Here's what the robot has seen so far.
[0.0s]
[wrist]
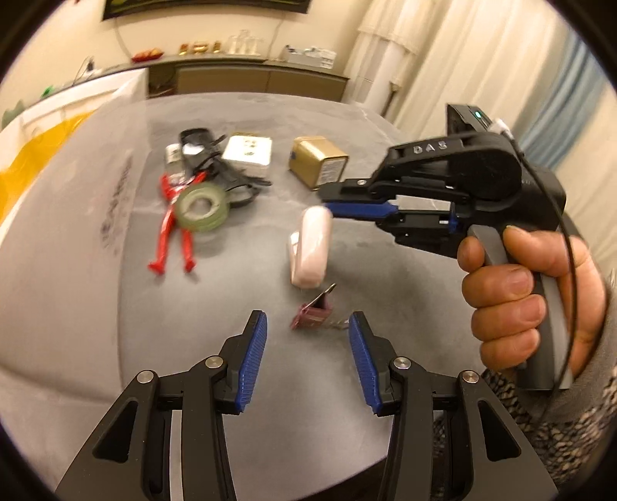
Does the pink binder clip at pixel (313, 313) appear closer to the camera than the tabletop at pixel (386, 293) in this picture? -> Yes.
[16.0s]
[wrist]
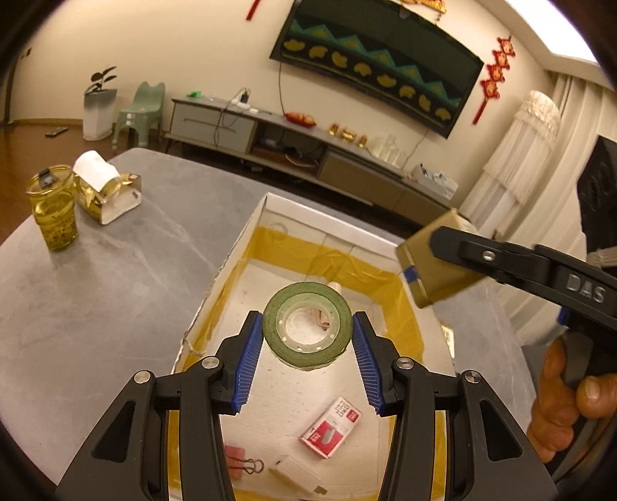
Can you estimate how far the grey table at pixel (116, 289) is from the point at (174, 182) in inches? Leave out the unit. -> 11.6
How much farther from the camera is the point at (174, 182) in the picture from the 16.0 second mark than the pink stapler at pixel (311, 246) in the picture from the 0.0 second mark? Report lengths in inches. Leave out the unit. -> 11.1
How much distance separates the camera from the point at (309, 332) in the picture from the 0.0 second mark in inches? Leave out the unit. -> 6.7
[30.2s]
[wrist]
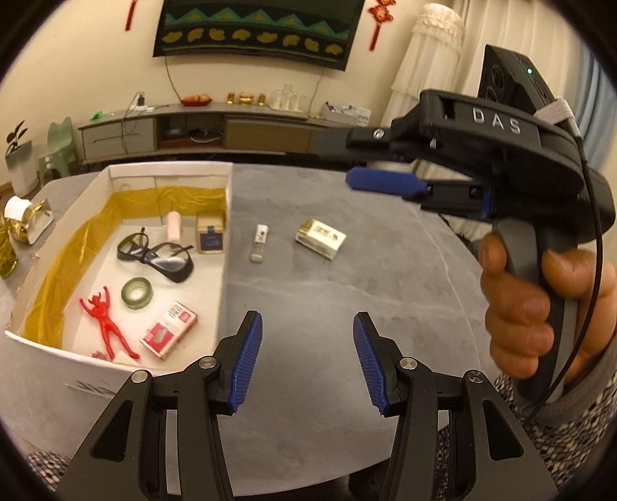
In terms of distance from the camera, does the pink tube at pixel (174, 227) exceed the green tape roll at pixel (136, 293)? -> Yes.
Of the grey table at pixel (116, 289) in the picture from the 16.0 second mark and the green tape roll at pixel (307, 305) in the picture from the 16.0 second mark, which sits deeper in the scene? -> grey table
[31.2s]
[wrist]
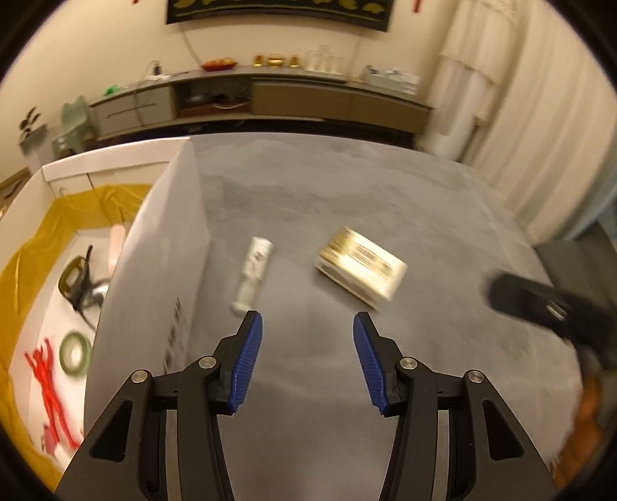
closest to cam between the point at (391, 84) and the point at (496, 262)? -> point at (496, 262)
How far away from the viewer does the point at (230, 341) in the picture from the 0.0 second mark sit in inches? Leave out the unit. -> 3.6
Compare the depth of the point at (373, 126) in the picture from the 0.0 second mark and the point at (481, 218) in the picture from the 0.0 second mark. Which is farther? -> point at (373, 126) in the picture from the 0.0 second mark
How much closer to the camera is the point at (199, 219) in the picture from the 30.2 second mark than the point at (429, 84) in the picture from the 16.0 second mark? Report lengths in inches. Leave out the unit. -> 33.4
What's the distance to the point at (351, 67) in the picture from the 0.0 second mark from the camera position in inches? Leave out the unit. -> 52.9
